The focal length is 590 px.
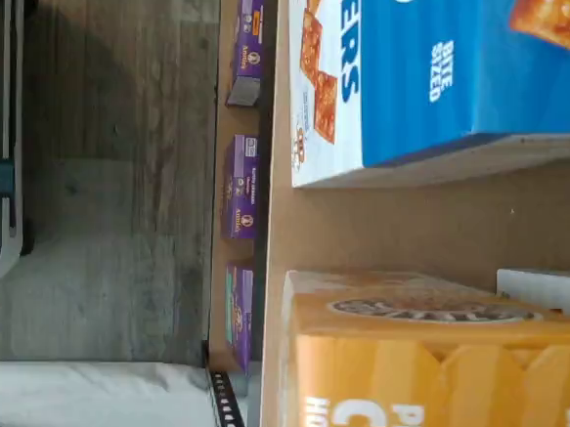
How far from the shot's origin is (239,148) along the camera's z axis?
30.79 inches

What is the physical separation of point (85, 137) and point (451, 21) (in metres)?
0.960

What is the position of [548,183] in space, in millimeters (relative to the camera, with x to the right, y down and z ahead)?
(159, -18, 357)

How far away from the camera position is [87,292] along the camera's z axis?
101.0cm

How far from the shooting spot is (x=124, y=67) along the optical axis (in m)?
1.029

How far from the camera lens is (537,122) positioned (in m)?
0.122

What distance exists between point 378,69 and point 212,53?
3.015 ft

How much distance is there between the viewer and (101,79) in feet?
3.354

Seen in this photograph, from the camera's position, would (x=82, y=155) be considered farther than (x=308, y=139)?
Yes

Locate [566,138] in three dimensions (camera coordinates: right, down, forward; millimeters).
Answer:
(61, -16, 128)

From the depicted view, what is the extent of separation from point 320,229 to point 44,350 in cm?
81.8

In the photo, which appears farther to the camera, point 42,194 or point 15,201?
point 42,194

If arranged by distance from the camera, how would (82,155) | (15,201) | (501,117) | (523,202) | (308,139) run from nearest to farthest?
(501,117)
(308,139)
(523,202)
(15,201)
(82,155)

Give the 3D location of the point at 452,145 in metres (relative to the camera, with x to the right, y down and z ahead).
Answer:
(0.040, -0.016, 0.142)

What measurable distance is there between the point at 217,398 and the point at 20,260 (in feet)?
1.418

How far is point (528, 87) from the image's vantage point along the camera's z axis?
122 mm

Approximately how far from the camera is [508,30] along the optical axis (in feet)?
0.402

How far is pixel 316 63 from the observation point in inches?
10.27

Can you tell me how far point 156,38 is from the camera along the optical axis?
3.410 ft

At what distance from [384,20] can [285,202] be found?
0.529 ft

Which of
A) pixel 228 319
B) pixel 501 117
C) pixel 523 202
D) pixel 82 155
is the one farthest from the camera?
pixel 82 155

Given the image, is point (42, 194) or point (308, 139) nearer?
point (308, 139)

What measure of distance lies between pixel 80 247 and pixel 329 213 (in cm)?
77.5
